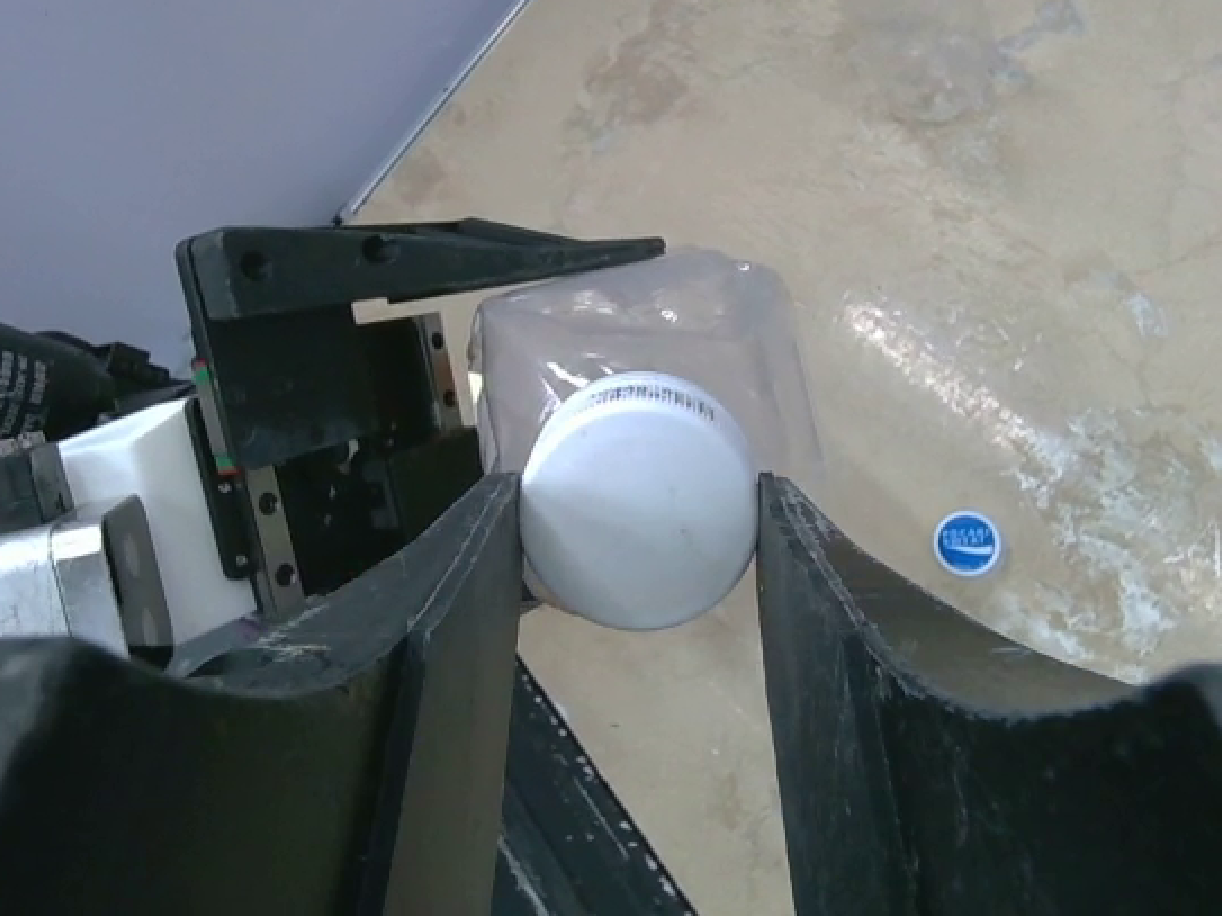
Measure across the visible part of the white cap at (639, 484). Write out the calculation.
Physical span ≈ 4.1 cm
Endpoints: (639, 374), (639, 629)
Span in the image = 629 − 374 = 255 px
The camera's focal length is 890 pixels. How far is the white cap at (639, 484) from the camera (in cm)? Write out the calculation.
Distance = focal length × physical span ÷ span in the image = 890 × 4.1 ÷ 255 = 14.3 cm
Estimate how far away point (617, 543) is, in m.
0.14
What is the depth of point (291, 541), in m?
0.24
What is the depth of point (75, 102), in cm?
58.1
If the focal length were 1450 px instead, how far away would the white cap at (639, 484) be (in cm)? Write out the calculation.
Distance = focal length × physical span ÷ span in the image = 1450 × 4.1 ÷ 255 = 23.3 cm
